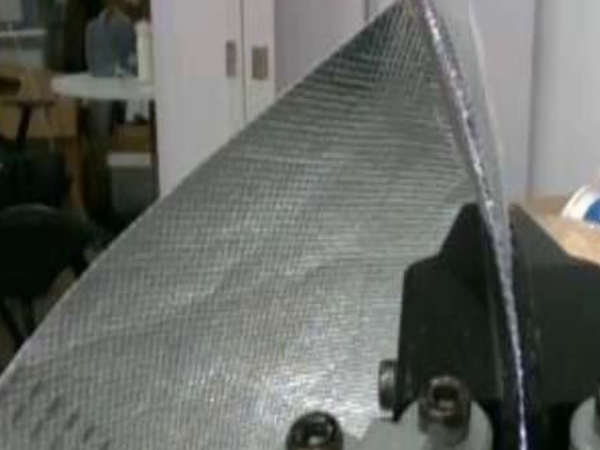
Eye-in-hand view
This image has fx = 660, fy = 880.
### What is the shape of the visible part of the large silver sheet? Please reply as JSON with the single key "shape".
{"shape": "roughly triangular"}

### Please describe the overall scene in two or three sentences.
A large, silvery sheet with a fine grid texture fills much of the view, rising to a point near the top. Black gripper parts with dark bolts are visible at the lower right. Behind them is an indoor room with pale cabinet-like panels and, at the left, a dark chair and a round white surface.

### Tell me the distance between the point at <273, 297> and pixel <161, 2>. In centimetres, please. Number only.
111.5

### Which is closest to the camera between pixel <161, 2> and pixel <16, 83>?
pixel <161, 2>

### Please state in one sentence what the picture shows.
The picture shows a shiny, silver, grid-textured sheet beside a black gripper in an indoor room.

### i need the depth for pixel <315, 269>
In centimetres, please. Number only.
17.9

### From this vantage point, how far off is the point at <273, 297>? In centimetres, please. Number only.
18.2

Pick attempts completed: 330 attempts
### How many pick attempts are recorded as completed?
330 attempts

